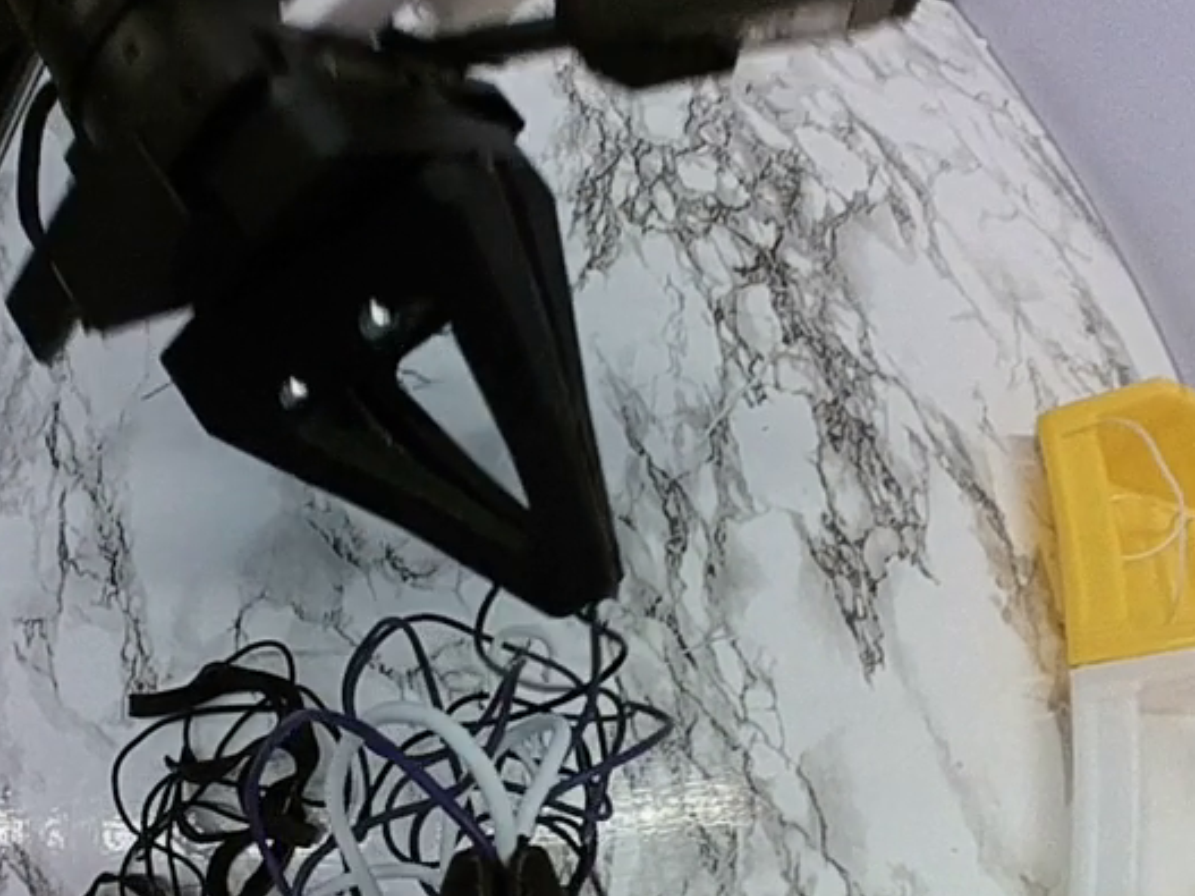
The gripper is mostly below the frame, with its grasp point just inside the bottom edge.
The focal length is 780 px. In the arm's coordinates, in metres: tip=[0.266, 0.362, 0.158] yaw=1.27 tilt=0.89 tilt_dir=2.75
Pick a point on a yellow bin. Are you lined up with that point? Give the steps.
Yellow bin: at (1139, 459)
Spot straight below the gripper: (447, 850)
Error right in the picture ≈ 0.339 m
Error up in the picture ≈ 0.143 m
Picture right, in the arm's axes = (cos(yaw), sin(yaw)) = (cos(1.27), sin(1.27)) = (0.296, 0.955)
Picture up, in the arm's axes = (-sin(yaw), cos(yaw)) = (-0.955, 0.296)
Move = error right × picture right + error up × picture up = 0.339 × (0.296, 0.955) + 0.143 × (-0.955, 0.296) = (-0.036, 0.366) m
Goal = tip + move = (0.266, 0.362) + (-0.036, 0.366) = (0.230, 0.728) m
Distance to move = √((-0.036)² + 0.366²) = 0.368 m
Lined up (within 0.02 m)? 0.368 ≥ 0.02, so no
